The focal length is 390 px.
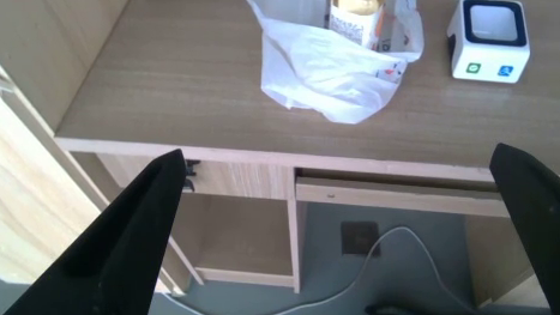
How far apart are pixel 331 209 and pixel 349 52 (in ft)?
2.714

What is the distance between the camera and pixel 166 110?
0.566 m

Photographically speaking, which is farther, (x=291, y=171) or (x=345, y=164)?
(x=291, y=171)

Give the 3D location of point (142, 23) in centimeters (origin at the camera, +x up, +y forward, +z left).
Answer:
(22.3, 68.9, 22.9)

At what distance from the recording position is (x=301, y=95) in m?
0.511

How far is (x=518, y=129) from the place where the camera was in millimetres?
527

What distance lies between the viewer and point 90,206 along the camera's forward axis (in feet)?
2.208

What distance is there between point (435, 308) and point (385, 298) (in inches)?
5.43

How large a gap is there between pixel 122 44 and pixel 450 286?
1009mm

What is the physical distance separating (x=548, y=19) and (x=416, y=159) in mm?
407

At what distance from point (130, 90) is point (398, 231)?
2.946ft

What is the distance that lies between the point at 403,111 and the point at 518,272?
0.567m

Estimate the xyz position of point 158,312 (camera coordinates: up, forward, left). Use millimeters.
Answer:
(-428, 1099, 334)

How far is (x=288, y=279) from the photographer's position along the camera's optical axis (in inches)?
41.13

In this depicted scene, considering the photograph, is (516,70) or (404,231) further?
(404,231)

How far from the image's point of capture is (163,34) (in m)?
0.669

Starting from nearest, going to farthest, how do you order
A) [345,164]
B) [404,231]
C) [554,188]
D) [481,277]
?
[554,188] < [345,164] < [481,277] < [404,231]

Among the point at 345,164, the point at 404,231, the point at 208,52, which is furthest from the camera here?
the point at 404,231

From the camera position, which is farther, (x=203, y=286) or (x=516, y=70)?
(x=203, y=286)

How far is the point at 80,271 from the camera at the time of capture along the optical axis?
0.282ft

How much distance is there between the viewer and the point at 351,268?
1.133 metres

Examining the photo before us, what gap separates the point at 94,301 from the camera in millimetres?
78

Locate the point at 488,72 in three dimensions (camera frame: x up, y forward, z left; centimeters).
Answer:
(12.1, 56.5, -29.9)
